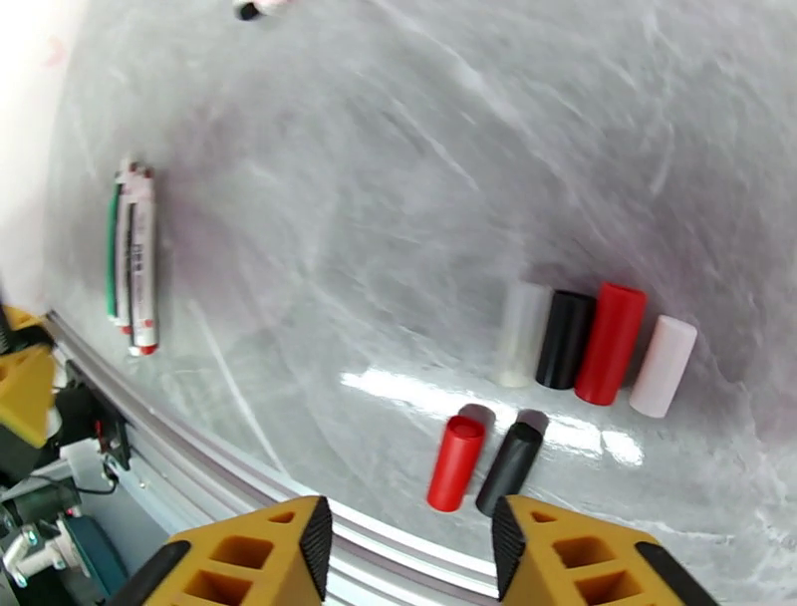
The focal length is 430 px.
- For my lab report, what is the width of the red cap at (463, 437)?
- 1.5 centimetres, roughly.
